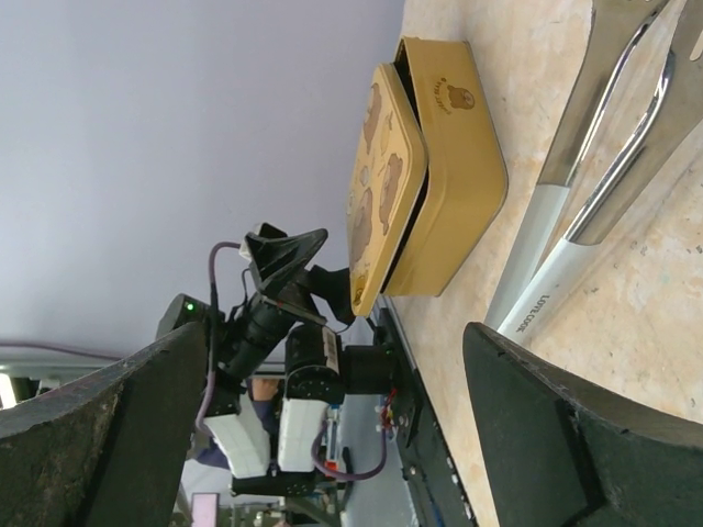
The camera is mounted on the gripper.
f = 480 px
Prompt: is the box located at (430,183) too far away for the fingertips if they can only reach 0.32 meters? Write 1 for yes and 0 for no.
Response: 0

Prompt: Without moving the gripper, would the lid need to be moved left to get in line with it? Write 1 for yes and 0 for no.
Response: 1

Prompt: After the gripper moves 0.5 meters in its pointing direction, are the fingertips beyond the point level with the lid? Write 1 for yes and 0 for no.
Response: 1

